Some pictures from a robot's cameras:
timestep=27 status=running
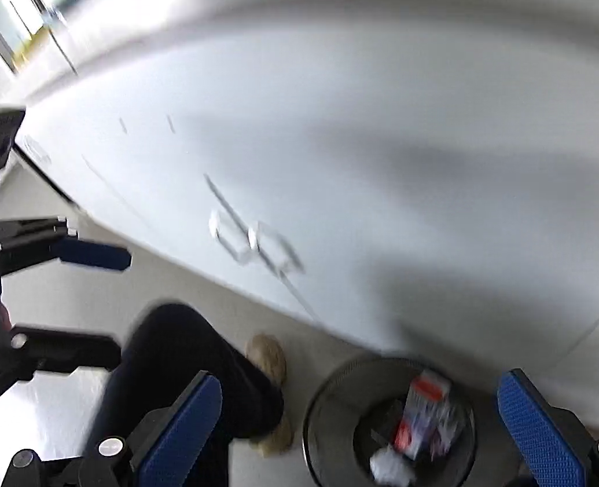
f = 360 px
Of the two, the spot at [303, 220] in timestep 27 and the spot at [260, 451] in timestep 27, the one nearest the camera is the spot at [303, 220] in timestep 27.
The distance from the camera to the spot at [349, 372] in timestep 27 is 0.527 metres.
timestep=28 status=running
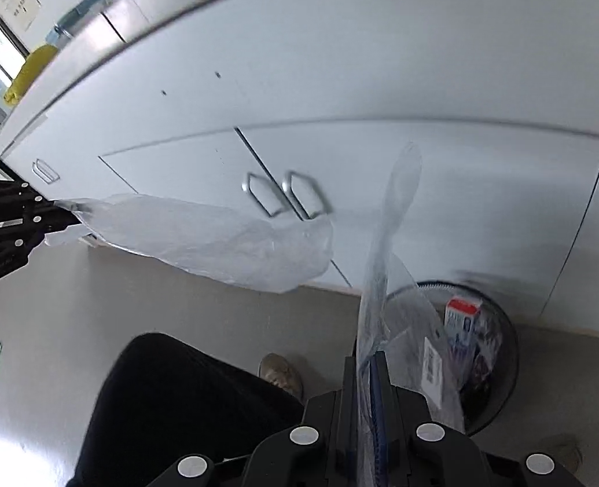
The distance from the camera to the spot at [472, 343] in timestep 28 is 0.500 metres.
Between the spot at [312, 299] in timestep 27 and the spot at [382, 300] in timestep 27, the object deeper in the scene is the spot at [312, 299] in timestep 27.
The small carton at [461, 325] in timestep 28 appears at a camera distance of 0.495 metres.
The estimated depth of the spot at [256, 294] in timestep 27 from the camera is 0.857 metres.
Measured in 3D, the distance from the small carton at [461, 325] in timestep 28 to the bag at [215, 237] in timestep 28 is 0.416 metres.
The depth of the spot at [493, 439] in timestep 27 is 0.554 metres.
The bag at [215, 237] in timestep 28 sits 0.238 metres from the camera.
